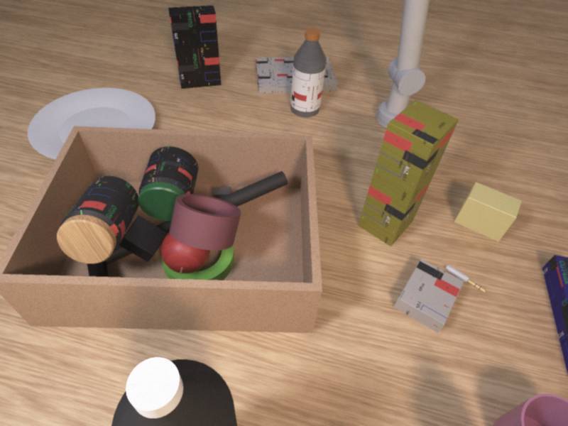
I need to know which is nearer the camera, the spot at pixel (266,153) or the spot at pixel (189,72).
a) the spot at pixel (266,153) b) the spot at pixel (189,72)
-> a
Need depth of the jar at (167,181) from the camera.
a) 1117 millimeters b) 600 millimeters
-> b
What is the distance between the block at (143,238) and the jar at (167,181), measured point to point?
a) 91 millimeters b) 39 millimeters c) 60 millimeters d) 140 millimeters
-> a
